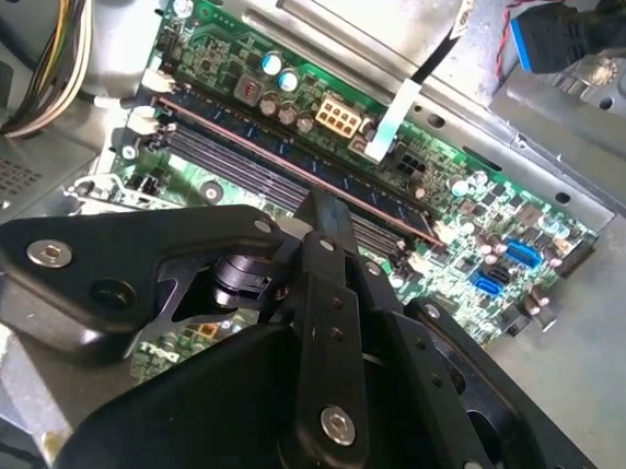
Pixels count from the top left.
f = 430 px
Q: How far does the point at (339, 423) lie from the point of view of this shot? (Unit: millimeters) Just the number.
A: 63
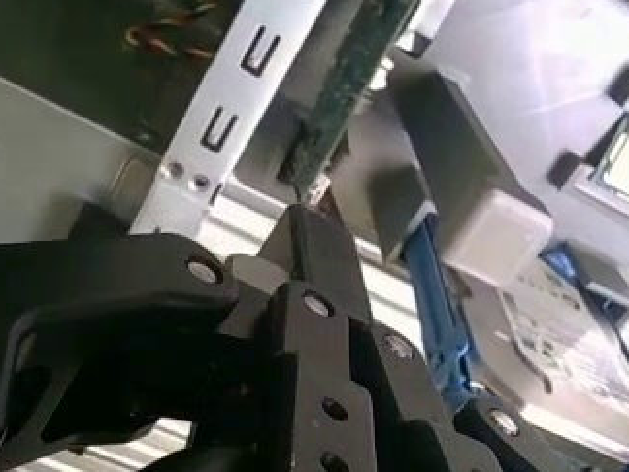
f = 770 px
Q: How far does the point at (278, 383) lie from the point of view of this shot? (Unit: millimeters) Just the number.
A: 93
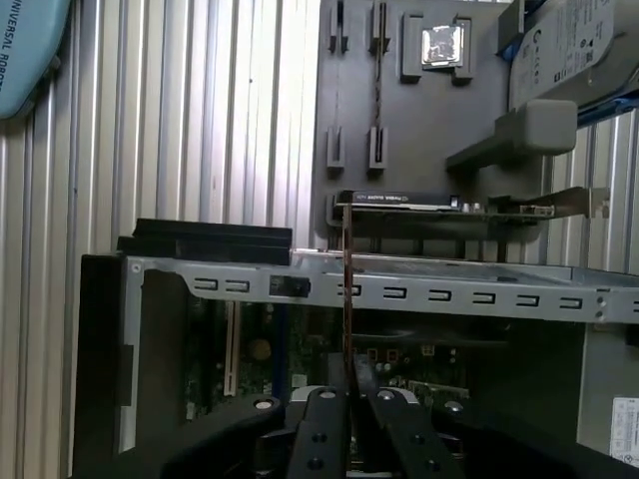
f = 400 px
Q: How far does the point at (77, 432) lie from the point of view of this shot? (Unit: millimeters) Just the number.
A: 193
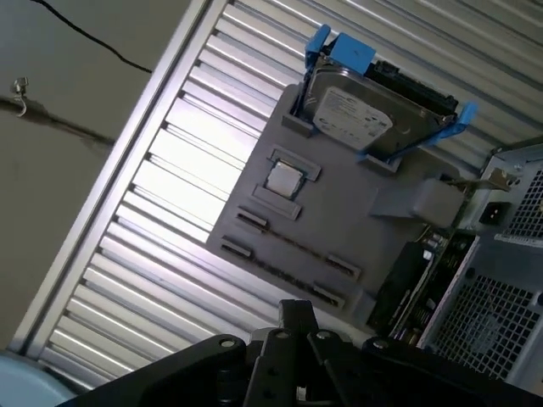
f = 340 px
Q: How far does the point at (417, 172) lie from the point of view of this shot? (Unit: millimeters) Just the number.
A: 367
